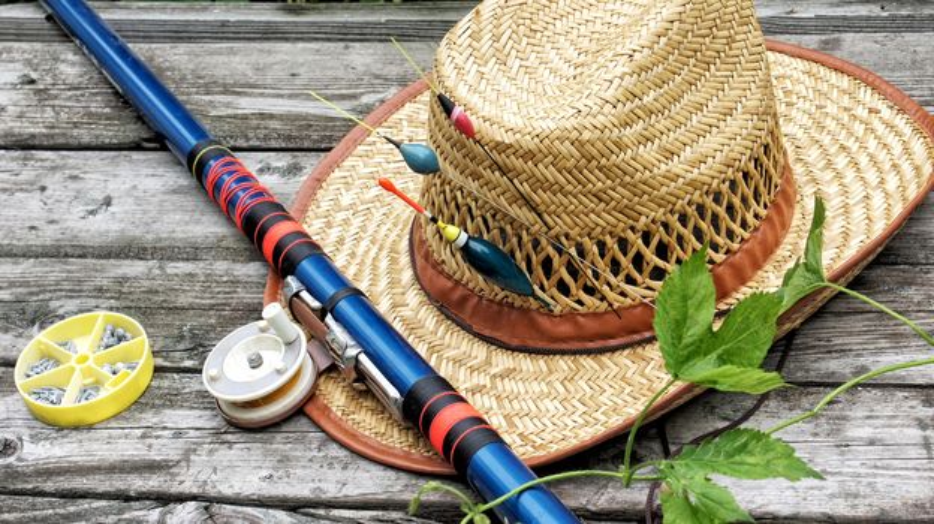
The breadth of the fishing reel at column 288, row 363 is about 6.5 cm.
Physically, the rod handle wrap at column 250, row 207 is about 8.4 cm in length.
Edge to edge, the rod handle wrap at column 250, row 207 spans 2.6 cm.
